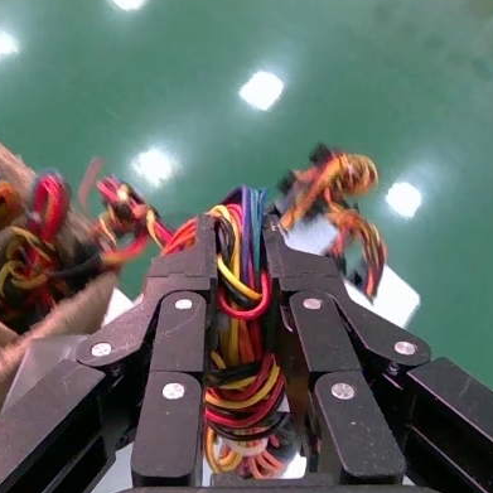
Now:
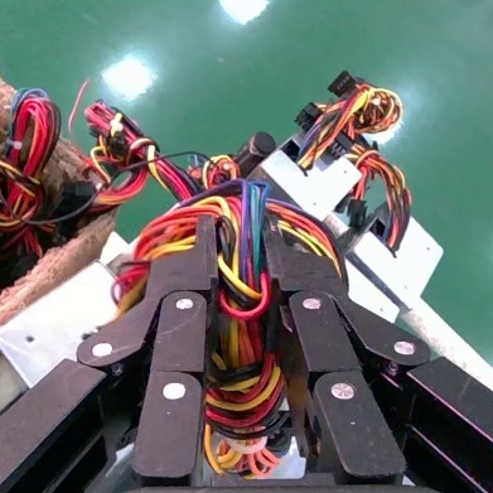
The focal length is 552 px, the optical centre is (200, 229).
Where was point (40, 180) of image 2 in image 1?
[55, 245]
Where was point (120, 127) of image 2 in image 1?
[125, 197]
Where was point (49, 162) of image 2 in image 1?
[62, 229]
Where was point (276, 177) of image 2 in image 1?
hidden
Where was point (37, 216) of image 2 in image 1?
[51, 273]
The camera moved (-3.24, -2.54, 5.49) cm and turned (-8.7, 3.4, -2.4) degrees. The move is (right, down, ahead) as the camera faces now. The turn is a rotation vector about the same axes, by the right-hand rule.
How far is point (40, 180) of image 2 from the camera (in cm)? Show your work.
Same point in image 1: (55, 245)
Lens distortion: small
With the camera's turn undone = (55, 245) rotated by (8.7, -3.4, 2.4) degrees = (19, 153)
Parallax in y = 153 - 180 = -27 px
Pixels from centre = 153 - 229 = -76 px
Depth = (focal length * move down - pixels from centre * move ahead) / parallax = (552 * (-2.54) - (-76) * 5.49) / (-27) = (-1402.08 - (-417.24)) / (-27) = -984.84 / (-27) = 36.5 cm
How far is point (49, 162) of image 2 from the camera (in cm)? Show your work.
Same point in image 1: (62, 229)
Lens distortion: small
With the camera's turn undone = (62, 229) rotated by (8.7, -3.4, 2.4) degrees = (27, 137)
Parallax in y = 137 - 162 = -25 px
Pixels from centre = 137 - 229 = -92 px
Depth = (focal length * move down - pixels from centre * move ahead) / parallax = (552 * (-2.54) - (-92) * 5.49) / (-25) = (-1402.08 - (-505.08)) / (-25) = -897 / (-25) = 35.9 cm
